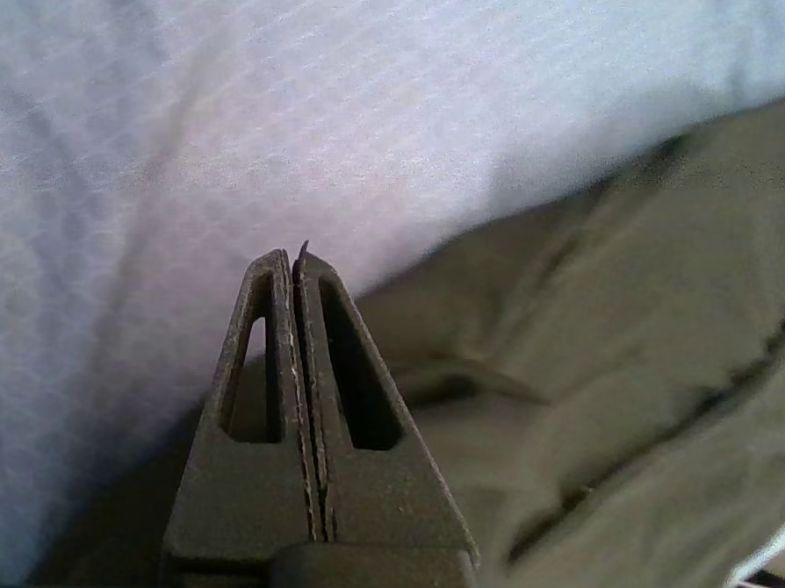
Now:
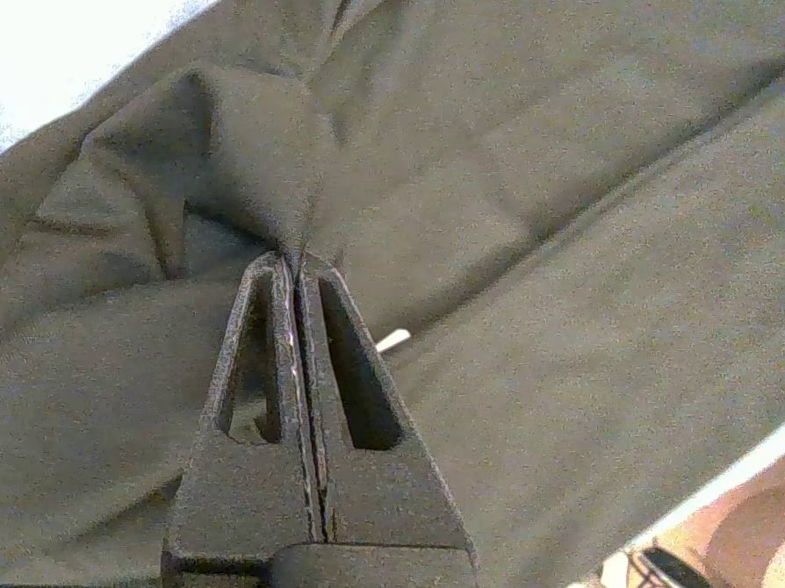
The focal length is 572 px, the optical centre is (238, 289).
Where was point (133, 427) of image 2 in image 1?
out of view
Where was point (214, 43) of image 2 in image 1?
[430, 285]
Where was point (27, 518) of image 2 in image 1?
out of view
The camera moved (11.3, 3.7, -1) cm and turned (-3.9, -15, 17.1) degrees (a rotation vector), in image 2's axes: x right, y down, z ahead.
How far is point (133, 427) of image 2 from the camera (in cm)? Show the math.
Same point in image 1: out of view, so can't triangulate
Estimated depth ≈ 16.4 cm
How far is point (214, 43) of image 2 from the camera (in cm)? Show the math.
Same point in image 1: (430, 285)
Lens distortion: small
With the camera's turn undone = (430, 285) rotated by (3.9, 15, -17.1) degrees = (599, 154)
Parallax in x = 599 − 214 = 385 px
Pixels from centre = 599 − 238 = 361 px
Depth = (focal length × move right − pixels from centre × move ahead) ÷ parallax = (572 × 11.3 − 361 × (-1)) ÷ 385 = (6463.6 − (-361)) ÷ 385 = 6824.6 ÷ 385 = 17.7 cm
